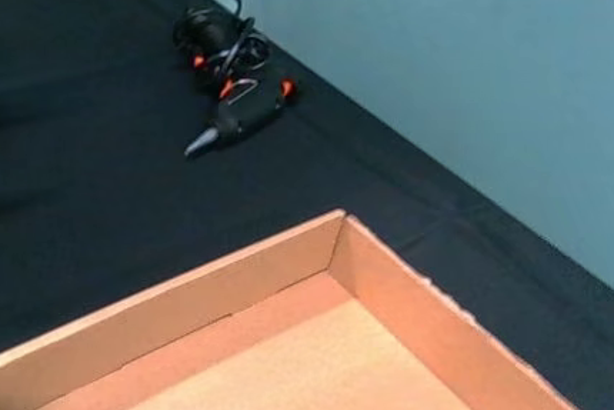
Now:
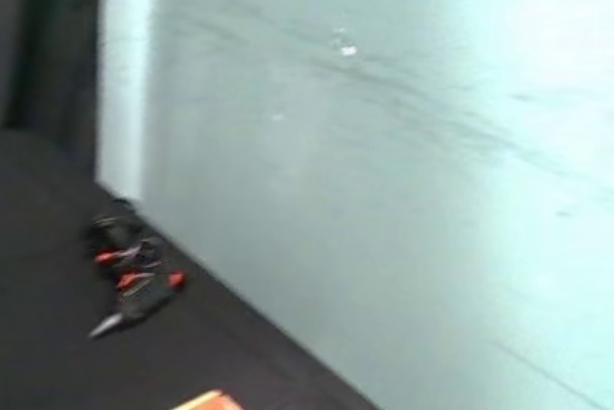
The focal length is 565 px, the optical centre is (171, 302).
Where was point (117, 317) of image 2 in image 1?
[215, 131]
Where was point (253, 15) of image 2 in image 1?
out of view
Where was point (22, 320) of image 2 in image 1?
[103, 138]
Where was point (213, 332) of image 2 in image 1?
[334, 151]
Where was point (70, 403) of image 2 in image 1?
[160, 229]
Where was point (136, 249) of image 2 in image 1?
[236, 48]
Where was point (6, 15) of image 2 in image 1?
out of view
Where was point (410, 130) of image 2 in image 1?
out of view
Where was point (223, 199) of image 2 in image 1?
[342, 13]
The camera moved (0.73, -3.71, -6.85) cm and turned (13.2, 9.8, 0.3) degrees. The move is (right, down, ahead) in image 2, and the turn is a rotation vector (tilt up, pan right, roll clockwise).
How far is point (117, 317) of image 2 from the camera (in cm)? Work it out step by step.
Match in image 1: (215, 131)
Lens distortion: small
Without the rotation = (215, 131) rotated by (-13.2, -9.8, -0.3) degrees = (117, 266)
Shift in y = 266 − 317 = -51 px
Pixels from centre = 266 − 302 = -36 px
Depth = (focal length × move down − pixels from centre × move ahead) / shift = (565 × (-3.71) − (-36) × (-6.85)) / (-51) = (-2096.15 − 246.6) / (-51) = -2342.75 / (-51) = 45.9 cm
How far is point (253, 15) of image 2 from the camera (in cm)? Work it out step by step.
Match in image 1: out of view, so can't triangulate
Depth by eye ≈ 79.5 cm
